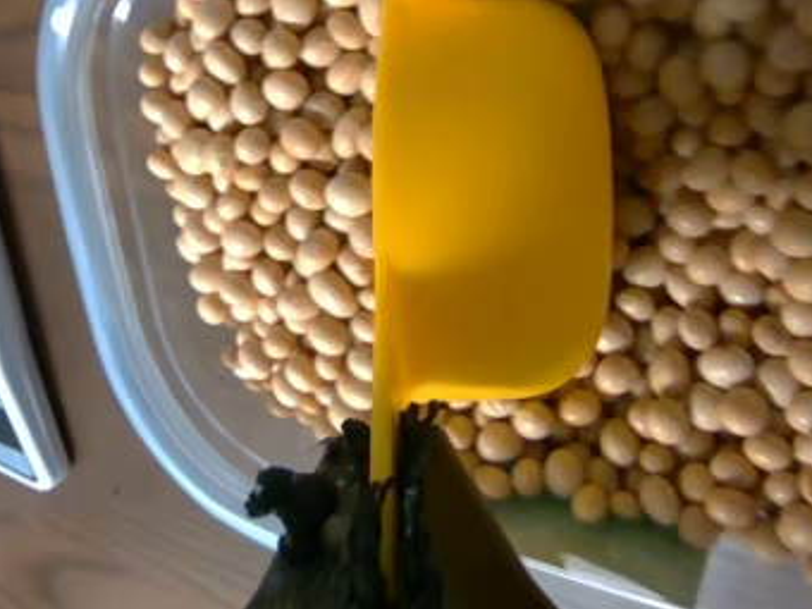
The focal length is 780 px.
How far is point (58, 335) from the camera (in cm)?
30.6
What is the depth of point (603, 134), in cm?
10.2
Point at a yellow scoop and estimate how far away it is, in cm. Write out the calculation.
Position in the image: (493, 130)
Endpoints: (375, 233), (609, 236)
Span in the image = √((609 - 375)² + (236 - 233)²) = 234 px
Physical span ≈ 3.1 cm
Depth = focal length · physical span / span in the image = 780 · 3.1 / 234 = 10.3 cm
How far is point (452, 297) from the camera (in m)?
0.10
